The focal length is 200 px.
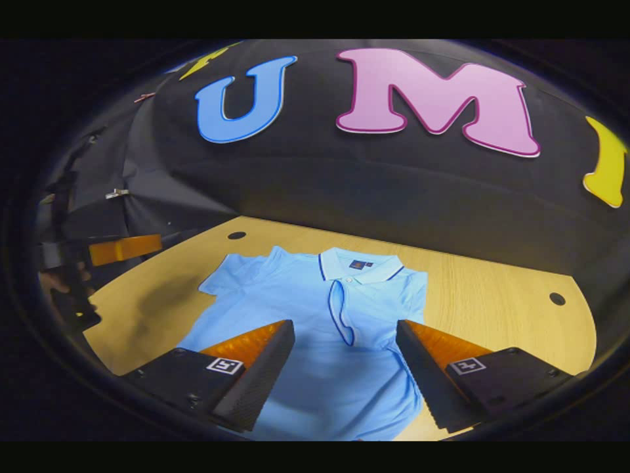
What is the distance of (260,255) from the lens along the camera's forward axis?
0.452 meters

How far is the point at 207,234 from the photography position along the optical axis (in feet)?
1.965

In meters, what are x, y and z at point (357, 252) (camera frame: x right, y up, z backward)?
(0.102, -0.043, -0.466)

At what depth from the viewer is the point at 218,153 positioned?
0.484 meters

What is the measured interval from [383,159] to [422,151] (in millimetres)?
80

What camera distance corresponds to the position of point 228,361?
7.1cm

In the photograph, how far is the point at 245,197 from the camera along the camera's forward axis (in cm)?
60.2

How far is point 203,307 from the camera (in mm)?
317

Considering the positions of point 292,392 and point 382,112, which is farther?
point 382,112

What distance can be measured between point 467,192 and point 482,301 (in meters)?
0.257

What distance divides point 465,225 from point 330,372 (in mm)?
424

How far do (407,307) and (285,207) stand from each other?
437mm

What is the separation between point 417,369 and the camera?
0.256 ft

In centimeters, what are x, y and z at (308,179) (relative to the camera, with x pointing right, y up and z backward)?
(-2.0, 15.4, -45.3)

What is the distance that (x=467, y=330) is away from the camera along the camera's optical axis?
0.717ft

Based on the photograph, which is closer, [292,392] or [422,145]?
[292,392]

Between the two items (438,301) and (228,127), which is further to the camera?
(228,127)

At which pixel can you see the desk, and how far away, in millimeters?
[501,288], 282 millimeters
